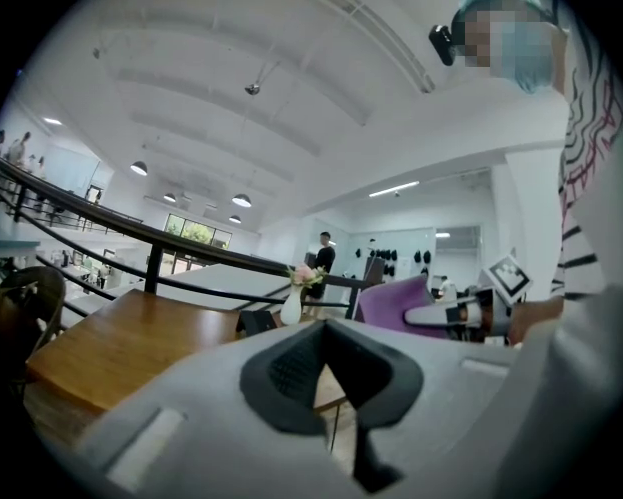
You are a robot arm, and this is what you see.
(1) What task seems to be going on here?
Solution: Unclear; possibly handling something near a table
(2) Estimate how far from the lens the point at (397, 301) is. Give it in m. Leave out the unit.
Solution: 0.20
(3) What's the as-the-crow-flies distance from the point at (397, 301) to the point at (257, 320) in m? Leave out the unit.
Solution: 0.58
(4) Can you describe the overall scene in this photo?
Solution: A wide fisheye view shows a bright indoor space with a high white ceiling, hanging lamps and a dark railing. A wooden table with a small vase of flowers stands near the railing, and a person in dark clothes is in the background. Dark gripper jaws are in the foreground, with a purple object and part of another person on the right.
